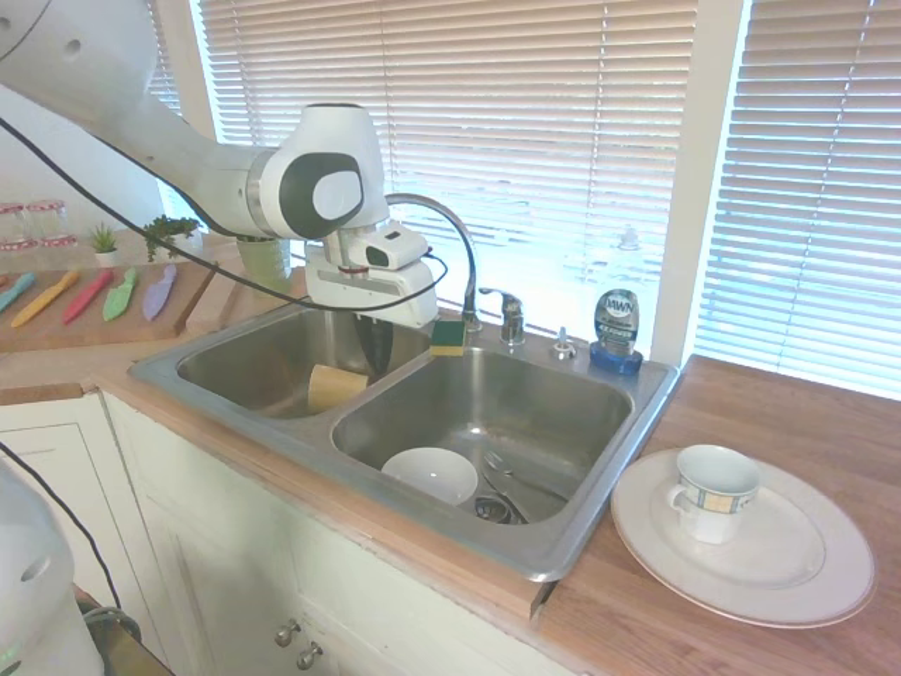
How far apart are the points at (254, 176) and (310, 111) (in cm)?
10.0
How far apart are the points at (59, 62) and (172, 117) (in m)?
0.183
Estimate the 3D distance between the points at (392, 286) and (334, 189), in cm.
14.8
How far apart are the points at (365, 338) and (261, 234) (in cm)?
21.6
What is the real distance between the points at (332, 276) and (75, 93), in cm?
38.0
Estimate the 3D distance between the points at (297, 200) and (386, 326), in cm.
23.8
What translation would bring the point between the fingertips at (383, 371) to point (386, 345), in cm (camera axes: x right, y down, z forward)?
0.7, -3.6, -3.0
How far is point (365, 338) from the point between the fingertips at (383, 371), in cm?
5.7
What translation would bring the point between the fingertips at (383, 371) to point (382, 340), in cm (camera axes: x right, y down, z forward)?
0.3, -4.4, -4.4
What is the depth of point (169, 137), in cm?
52.5
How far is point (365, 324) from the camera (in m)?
0.738
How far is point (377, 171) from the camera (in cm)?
62.8
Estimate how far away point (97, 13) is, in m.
0.346
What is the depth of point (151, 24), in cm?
38.2
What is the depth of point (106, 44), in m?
0.356
